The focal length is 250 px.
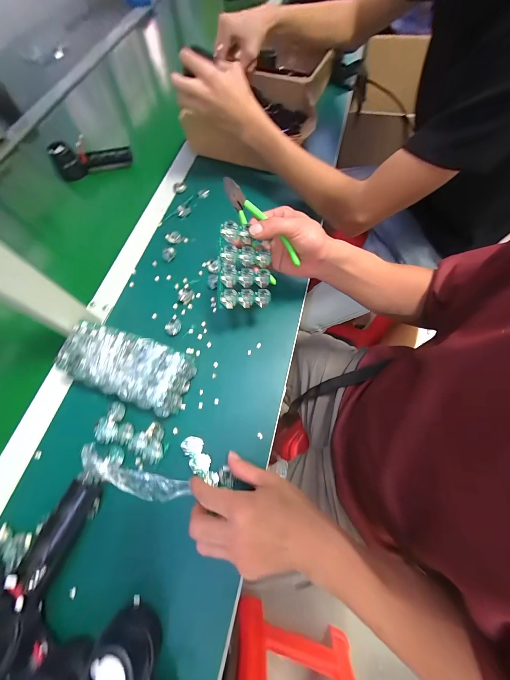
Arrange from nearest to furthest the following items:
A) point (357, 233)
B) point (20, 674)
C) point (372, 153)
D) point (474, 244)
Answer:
1. point (20, 674)
2. point (357, 233)
3. point (474, 244)
4. point (372, 153)

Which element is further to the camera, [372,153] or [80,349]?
[372,153]

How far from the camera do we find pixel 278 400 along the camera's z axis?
13.82 inches

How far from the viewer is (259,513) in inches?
9.37

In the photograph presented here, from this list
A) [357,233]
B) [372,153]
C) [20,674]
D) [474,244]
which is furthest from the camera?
[372,153]

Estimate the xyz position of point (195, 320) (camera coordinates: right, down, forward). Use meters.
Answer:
(-0.094, -0.031, 0.392)

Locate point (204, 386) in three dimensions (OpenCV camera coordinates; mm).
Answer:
(-72, 68, 355)

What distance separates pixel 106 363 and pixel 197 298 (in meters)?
0.16

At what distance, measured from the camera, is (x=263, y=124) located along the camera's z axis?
0.41 metres

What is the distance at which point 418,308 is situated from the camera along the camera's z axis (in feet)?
1.21

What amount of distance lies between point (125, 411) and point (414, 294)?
0.44 meters

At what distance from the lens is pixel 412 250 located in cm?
60.6

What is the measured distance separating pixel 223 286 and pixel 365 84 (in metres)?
0.77

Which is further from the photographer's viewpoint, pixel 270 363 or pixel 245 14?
pixel 245 14

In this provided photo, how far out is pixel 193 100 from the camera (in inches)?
15.27

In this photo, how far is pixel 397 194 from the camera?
39.6 cm

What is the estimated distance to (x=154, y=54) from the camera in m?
1.87

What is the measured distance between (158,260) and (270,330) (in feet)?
0.77

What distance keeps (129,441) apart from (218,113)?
20.72 inches

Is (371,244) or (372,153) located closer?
(371,244)

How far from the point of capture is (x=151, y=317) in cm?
39.5

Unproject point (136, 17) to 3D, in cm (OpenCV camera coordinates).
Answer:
(-39.3, -106.6, 81.7)

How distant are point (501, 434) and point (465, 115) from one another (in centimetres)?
39.1
